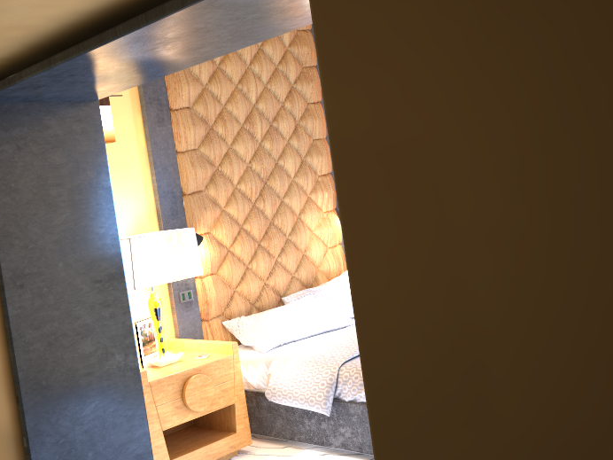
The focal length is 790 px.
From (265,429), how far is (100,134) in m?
2.29

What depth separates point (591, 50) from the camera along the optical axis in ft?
2.74

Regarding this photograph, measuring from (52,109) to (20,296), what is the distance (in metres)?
0.83

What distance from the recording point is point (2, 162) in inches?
129

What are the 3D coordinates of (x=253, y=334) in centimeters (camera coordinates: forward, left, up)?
(530, 36, -71)

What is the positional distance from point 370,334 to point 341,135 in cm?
28

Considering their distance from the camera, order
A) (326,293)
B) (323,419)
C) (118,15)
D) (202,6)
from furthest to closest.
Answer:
(326,293) > (323,419) > (118,15) > (202,6)

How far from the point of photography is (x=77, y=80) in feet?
9.95

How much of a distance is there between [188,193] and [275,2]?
10.7 feet

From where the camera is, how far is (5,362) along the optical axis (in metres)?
3.28

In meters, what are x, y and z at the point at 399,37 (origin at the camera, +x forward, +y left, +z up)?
(1.00, -0.12, 0.25)

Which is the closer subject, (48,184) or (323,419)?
(48,184)

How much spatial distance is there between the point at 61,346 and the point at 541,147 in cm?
292

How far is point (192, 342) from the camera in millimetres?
5068

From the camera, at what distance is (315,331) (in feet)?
17.9

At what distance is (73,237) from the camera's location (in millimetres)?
3489

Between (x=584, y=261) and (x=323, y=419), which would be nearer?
(x=584, y=261)

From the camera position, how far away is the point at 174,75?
5353 millimetres

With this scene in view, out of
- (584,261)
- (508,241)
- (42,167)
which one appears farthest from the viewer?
(42,167)

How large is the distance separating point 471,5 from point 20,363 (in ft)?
9.39

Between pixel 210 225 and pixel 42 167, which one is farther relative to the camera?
pixel 210 225

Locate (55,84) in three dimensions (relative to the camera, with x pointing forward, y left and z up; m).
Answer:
(3.06, 0.98, 0.57)

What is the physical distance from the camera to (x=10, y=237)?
3286 millimetres
